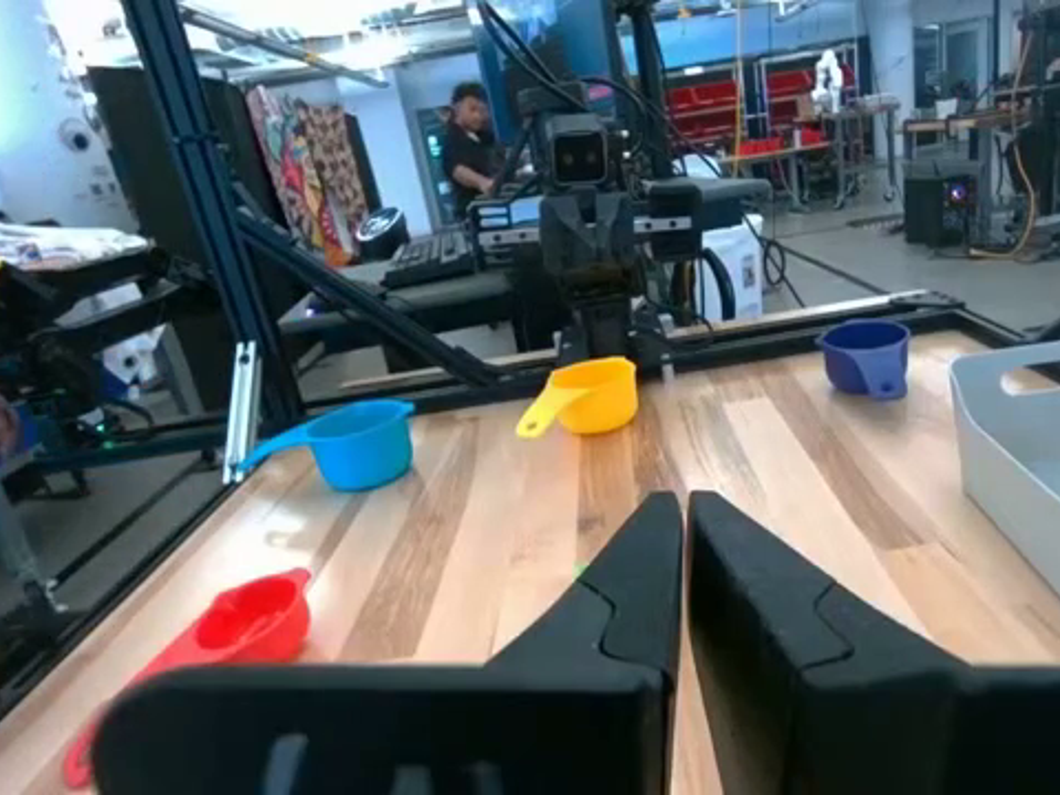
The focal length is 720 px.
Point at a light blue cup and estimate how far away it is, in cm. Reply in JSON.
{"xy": [358, 438], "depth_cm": 58.3}
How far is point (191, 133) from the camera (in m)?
0.651
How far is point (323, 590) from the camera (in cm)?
46.7
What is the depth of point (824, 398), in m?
0.637
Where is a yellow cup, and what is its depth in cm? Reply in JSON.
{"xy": [590, 389], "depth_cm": 62.0}
